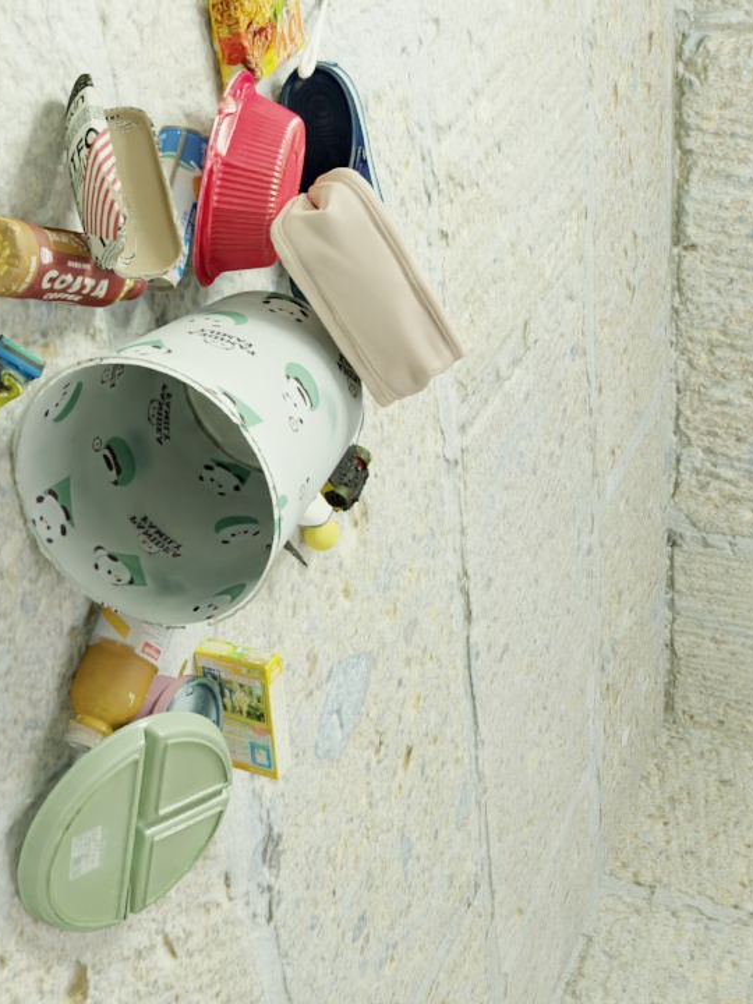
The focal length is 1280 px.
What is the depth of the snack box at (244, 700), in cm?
131.1
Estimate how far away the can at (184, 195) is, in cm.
110.0
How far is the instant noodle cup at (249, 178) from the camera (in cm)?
114.9
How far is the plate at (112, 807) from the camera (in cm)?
113.8
